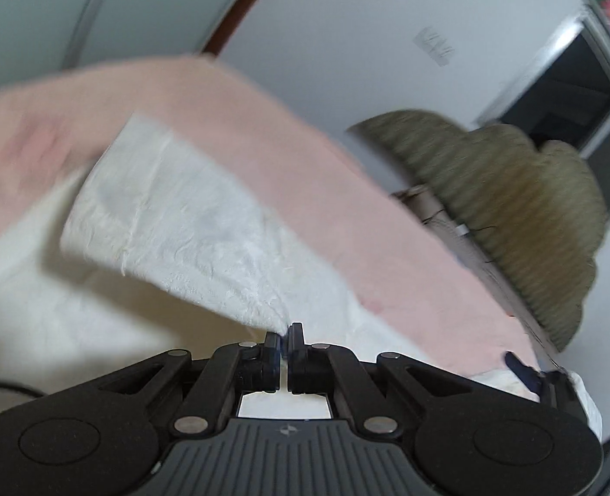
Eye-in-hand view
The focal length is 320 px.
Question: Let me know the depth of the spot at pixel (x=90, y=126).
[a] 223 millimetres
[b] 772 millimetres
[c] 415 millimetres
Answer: a

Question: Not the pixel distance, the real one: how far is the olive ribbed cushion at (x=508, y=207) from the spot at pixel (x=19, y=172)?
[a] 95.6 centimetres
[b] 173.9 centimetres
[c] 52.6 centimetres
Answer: b

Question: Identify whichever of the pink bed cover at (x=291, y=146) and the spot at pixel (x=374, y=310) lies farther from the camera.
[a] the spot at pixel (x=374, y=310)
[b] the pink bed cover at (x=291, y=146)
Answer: b

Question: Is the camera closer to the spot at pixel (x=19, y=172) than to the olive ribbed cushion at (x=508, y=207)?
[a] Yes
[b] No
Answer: a

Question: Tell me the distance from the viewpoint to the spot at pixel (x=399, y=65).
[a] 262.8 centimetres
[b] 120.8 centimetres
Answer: b

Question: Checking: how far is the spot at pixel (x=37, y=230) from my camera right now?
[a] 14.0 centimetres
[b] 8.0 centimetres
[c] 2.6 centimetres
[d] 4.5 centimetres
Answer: a

